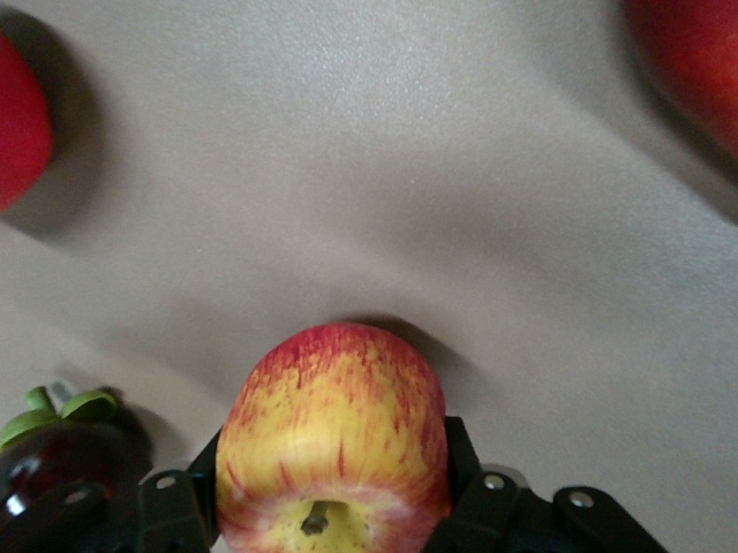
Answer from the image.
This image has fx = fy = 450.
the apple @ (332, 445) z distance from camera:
103mm
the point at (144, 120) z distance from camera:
154mm
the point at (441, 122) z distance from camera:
136mm
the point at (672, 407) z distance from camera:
148mm
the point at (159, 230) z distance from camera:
167mm
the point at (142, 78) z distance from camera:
150mm
